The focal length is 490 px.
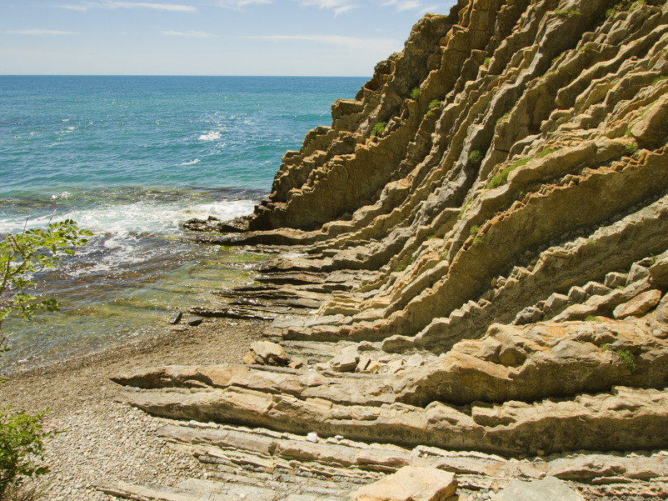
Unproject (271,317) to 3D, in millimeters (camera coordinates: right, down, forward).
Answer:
(-3054, 3206, 23570)

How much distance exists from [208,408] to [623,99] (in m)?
15.1

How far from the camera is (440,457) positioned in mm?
11547

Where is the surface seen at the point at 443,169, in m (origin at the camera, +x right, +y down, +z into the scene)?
(4.76, -3.54, 22.04)

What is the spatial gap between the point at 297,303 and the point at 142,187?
31128mm

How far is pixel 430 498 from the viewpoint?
9.93 metres

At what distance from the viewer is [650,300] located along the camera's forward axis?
36.9ft

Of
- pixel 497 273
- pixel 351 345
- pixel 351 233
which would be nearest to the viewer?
pixel 497 273

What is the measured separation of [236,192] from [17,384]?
30.2 metres

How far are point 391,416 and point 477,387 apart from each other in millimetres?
2224

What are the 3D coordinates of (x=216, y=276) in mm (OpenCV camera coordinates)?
(-6859, 1512, 28412)

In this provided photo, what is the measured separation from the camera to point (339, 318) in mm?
19584

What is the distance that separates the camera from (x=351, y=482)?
38.3 ft

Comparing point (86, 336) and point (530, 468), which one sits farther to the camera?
point (86, 336)

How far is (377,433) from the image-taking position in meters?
12.6

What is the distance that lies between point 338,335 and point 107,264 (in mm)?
18582

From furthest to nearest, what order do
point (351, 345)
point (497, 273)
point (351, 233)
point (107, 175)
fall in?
1. point (107, 175)
2. point (351, 233)
3. point (351, 345)
4. point (497, 273)

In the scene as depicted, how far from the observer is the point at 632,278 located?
11892 millimetres

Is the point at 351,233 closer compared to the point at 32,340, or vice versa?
the point at 32,340

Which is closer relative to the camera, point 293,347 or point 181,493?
point 181,493

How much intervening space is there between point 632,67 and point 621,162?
4.34 meters

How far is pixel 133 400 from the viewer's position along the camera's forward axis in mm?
16113

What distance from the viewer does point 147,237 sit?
3436cm
